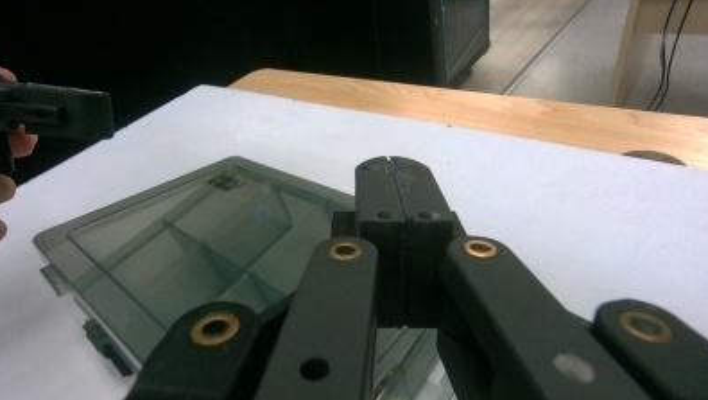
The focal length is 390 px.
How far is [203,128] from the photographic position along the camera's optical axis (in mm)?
456

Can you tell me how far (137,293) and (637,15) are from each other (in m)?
1.48

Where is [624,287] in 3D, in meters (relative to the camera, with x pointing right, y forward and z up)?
(0.141, 0.198, -0.046)

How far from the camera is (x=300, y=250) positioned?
218 millimetres

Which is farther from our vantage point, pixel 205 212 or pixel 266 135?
pixel 266 135

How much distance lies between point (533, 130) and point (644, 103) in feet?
4.64

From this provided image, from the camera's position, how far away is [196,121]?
1.565 ft

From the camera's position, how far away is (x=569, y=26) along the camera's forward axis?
2.13m

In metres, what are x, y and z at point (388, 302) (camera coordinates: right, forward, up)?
(0.008, 0.087, -0.023)

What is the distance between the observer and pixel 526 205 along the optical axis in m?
0.26

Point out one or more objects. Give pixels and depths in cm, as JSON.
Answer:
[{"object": "box", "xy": [189, 244], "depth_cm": 23.5}]

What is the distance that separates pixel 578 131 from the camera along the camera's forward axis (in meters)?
0.34

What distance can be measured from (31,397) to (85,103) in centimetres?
17.3

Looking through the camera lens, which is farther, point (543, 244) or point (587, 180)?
point (587, 180)

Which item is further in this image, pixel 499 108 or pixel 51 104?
pixel 499 108

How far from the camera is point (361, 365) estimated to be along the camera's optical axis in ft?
0.16

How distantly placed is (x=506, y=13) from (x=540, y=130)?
258.2cm

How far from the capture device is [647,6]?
1.12 m
